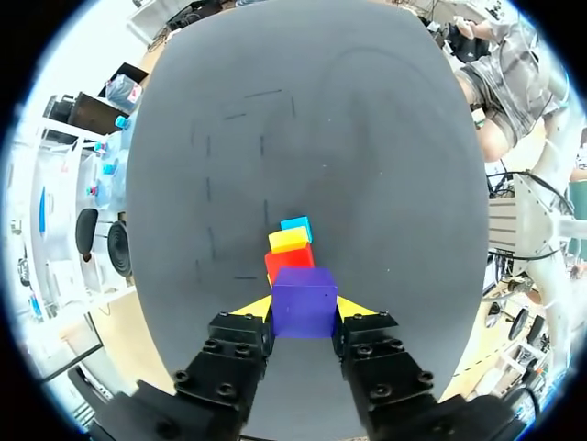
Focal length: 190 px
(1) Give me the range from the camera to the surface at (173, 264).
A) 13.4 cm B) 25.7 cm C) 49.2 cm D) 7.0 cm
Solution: B) 25.7 cm
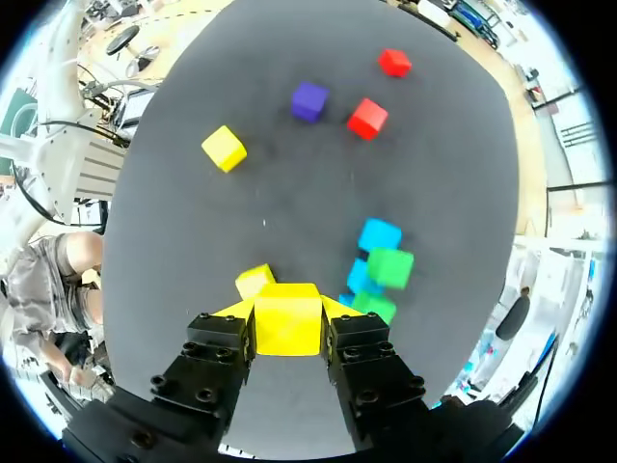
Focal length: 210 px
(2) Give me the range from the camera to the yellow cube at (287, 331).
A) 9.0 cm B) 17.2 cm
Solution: A) 9.0 cm
